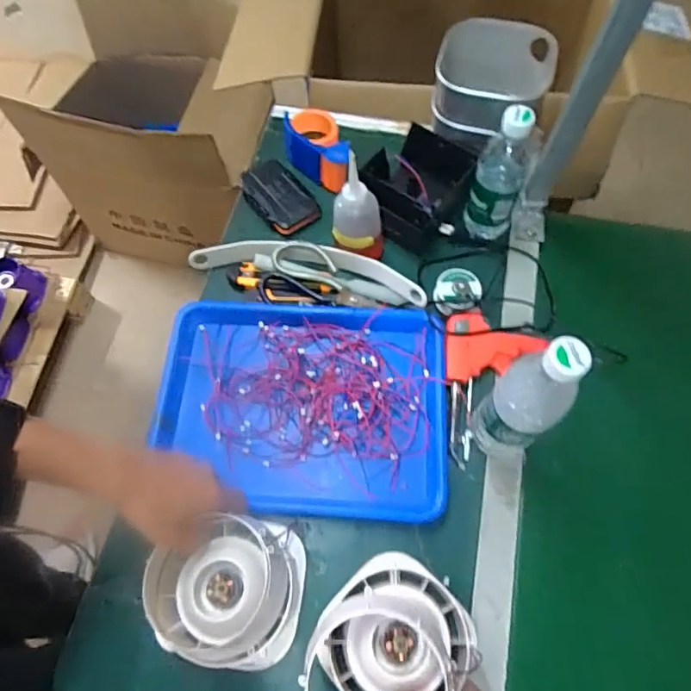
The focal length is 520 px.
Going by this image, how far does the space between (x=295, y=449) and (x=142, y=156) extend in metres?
0.845

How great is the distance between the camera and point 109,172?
4.012 ft

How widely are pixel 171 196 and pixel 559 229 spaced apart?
89.9 centimetres

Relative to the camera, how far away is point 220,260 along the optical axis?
0.704m

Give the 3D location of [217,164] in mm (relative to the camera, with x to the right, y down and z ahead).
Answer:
(-276, -391, 1132)

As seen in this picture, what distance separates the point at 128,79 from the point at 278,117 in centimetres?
94.2

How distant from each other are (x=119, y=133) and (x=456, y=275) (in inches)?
32.12

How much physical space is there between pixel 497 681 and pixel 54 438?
1.519ft

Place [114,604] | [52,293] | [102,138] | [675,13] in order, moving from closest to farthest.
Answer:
1. [114,604]
2. [675,13]
3. [102,138]
4. [52,293]

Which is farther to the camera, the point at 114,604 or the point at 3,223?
the point at 3,223

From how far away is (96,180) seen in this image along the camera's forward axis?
4.126ft

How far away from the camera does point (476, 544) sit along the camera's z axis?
1.849 ft

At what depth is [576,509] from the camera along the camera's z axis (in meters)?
0.832

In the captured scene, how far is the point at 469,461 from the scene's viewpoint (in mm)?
591

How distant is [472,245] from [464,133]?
14.4 cm

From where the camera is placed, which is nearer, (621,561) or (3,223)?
(621,561)

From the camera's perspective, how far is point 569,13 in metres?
1.067

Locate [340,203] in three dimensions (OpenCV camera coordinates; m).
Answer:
(-0.006, -0.174, 0.646)

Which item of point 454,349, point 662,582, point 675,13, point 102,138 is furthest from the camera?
point 102,138

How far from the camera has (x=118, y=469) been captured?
1.380 ft

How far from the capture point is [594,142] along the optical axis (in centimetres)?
88.7

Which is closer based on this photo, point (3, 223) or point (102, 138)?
point (102, 138)

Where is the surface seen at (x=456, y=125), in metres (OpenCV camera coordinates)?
(0.144, -0.287, 0.684)
